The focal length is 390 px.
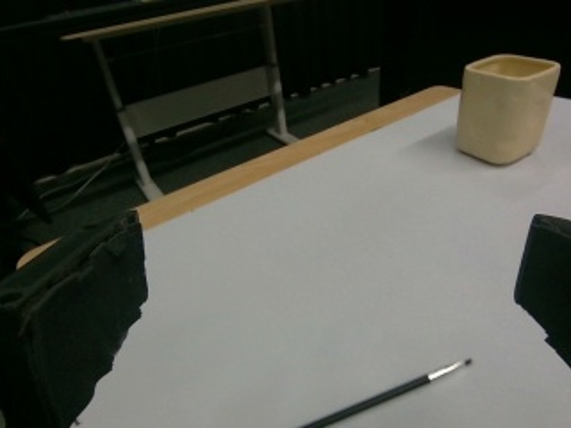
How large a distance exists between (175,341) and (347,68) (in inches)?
107.02

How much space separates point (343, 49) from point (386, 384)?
2.702 metres

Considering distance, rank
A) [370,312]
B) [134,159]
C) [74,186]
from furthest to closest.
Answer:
[74,186], [134,159], [370,312]

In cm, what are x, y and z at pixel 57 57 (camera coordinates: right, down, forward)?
(-104.2, -71.6, 178.9)

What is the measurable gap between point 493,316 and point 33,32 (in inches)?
41.68

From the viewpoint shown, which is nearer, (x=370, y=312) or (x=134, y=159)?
(x=370, y=312)

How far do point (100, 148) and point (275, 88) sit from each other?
98.5 cm

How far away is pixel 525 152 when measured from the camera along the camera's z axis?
0.475m

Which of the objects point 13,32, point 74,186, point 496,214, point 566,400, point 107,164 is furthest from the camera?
point 107,164

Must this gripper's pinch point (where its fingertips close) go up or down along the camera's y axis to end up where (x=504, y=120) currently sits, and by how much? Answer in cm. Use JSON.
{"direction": "up", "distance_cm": 11.7}

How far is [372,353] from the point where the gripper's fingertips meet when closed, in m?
0.206

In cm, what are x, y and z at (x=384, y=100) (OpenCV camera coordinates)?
(44.4, -50.7, 172.1)

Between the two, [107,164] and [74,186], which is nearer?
[74,186]

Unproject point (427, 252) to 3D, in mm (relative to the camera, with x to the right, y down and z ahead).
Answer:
(137, 37, 369)

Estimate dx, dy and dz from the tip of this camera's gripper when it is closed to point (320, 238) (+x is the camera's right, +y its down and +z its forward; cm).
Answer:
(2.4, 1.8, 29.2)

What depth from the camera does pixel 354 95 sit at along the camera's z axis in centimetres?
256.1

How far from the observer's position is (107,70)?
150.7 centimetres

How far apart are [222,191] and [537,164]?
0.410 metres

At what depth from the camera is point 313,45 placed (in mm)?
2499

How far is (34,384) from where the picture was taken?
58 mm

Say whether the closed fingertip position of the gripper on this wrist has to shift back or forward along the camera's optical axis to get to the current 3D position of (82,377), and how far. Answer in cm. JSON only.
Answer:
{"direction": "back", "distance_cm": 4.5}

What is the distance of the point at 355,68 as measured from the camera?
2.778m

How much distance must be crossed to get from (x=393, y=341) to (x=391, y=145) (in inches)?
13.41

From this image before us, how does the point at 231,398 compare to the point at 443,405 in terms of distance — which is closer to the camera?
the point at 443,405

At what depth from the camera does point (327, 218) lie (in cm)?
43.3

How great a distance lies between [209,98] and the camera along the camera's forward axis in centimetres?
183.2

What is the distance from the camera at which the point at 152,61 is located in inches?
73.58
